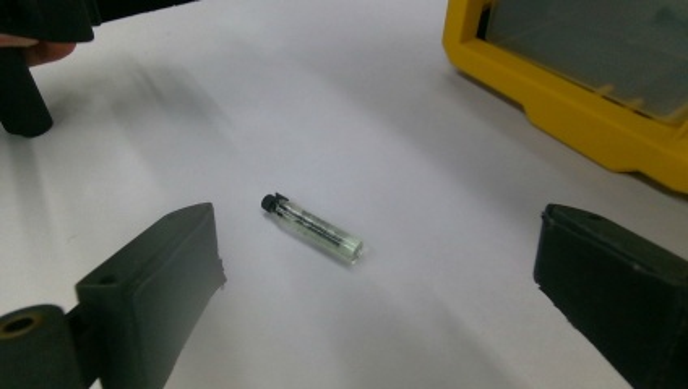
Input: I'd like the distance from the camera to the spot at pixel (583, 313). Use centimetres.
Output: I'd estimate 8 cm.
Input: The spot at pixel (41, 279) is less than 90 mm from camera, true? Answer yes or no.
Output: no
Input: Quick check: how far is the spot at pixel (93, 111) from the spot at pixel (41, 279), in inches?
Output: Looks like 5 in.
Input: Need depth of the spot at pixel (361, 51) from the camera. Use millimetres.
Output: Depth: 274 mm.
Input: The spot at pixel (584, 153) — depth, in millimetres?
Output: Estimated at 184 mm.
